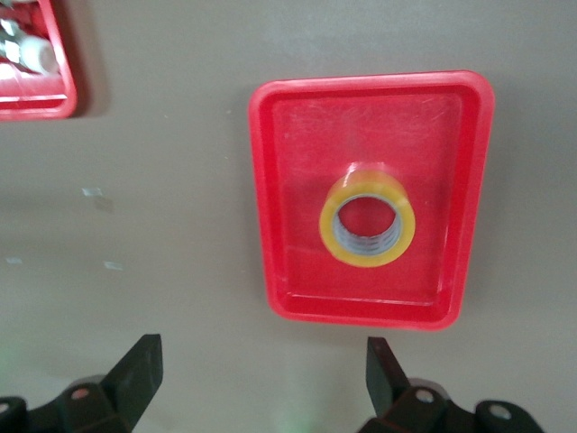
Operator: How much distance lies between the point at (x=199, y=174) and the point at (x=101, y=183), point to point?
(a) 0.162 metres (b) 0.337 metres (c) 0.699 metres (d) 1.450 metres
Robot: a
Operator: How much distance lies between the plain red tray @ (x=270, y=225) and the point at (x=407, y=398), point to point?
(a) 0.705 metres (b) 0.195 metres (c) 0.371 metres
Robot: c
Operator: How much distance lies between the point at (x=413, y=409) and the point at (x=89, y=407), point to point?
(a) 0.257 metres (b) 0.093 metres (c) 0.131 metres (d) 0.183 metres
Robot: b
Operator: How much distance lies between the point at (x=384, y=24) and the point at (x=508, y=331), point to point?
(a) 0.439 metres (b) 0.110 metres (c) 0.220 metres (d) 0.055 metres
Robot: a
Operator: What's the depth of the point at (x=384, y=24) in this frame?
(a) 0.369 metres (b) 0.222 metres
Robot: a
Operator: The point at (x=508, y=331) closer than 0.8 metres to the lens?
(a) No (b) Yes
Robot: b
